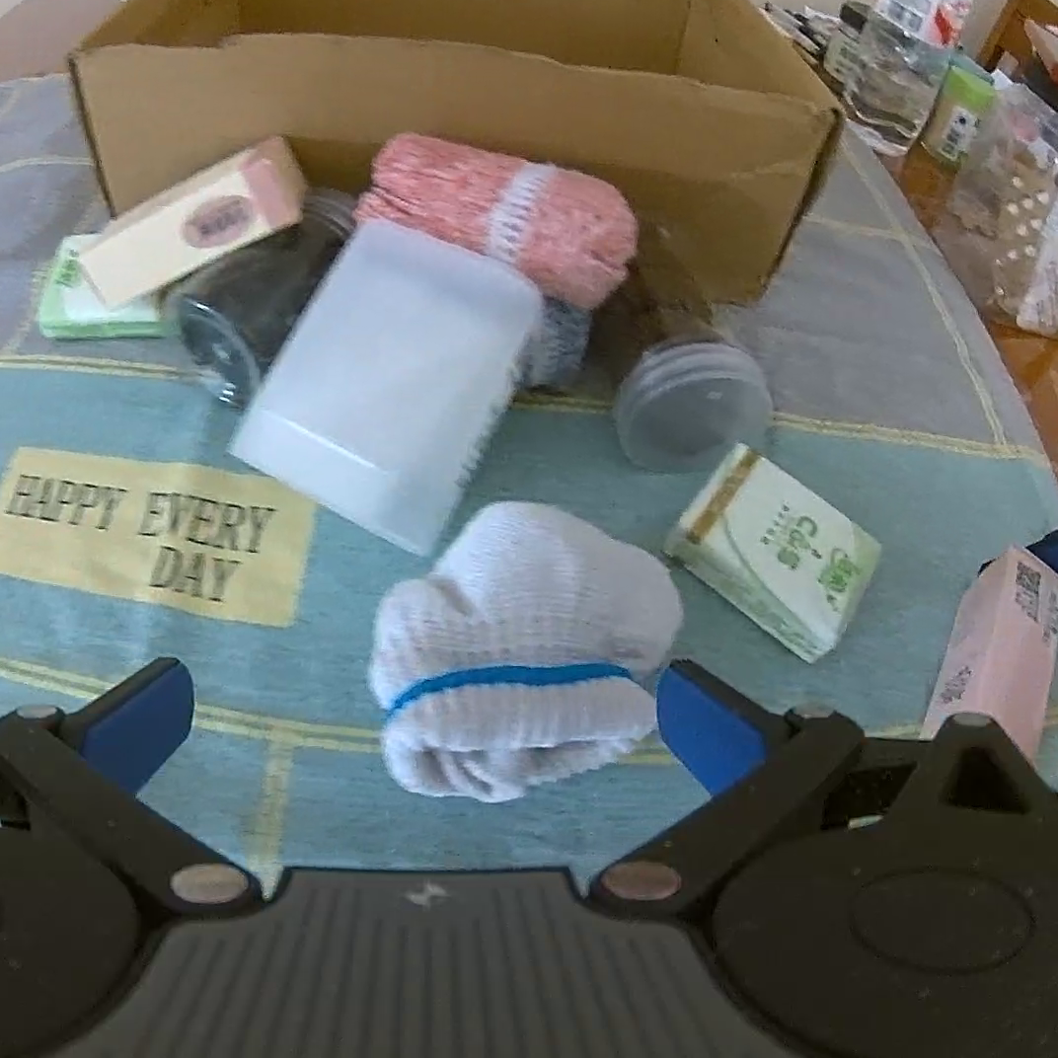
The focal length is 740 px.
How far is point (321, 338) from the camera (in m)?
0.206
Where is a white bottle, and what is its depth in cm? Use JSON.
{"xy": [385, 397], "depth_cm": 19.8}
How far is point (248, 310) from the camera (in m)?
0.223
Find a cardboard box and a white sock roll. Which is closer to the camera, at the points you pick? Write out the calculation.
Cardboard box: at (453, 97), depth ≈ 22.7 cm
White sock roll: at (517, 657), depth ≈ 16.8 cm
Compare the depths: 16.8 < 22.7
Answer: white sock roll
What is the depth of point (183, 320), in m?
0.235
